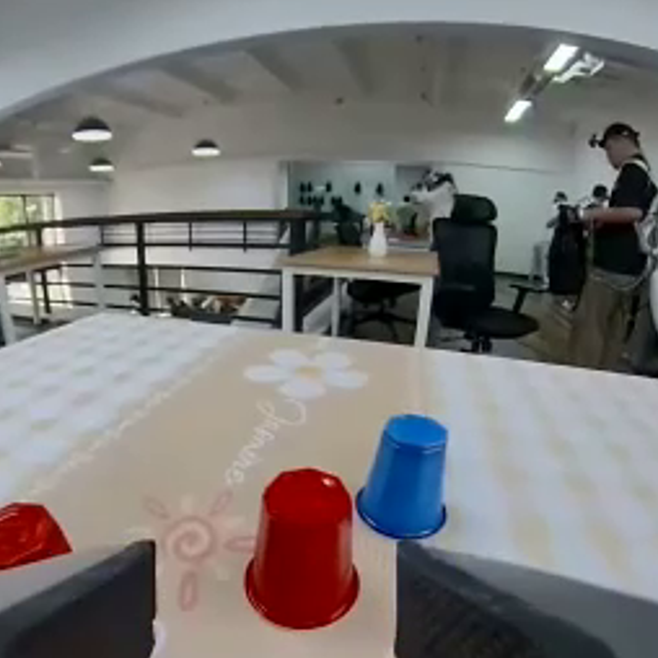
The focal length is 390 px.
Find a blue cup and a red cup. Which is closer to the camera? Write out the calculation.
Blue cup: at (402, 506), depth ≈ 26.4 cm
Red cup: at (299, 578), depth ≈ 19.5 cm
Comparison: 19.5 < 26.4
Closer to the camera: red cup
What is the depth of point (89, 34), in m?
2.248
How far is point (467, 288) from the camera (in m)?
2.029
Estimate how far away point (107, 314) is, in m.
0.873
